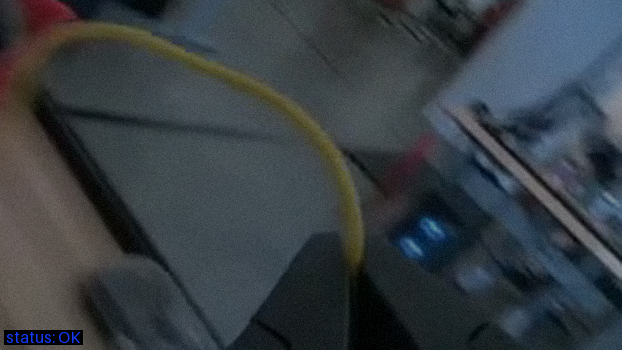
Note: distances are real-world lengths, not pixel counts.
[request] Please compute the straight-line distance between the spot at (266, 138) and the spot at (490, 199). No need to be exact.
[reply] 1.1 m
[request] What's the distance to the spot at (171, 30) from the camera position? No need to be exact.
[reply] 3.6 m
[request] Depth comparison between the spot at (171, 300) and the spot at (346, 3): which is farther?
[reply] The spot at (346, 3)
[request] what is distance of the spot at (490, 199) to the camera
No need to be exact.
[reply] 3.3 m
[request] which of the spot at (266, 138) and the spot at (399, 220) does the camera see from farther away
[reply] The spot at (266, 138)
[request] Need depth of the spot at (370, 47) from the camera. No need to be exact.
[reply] 4.6 m
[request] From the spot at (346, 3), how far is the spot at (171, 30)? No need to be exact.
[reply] 1.4 m
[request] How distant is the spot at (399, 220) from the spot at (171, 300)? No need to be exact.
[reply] 2.5 m
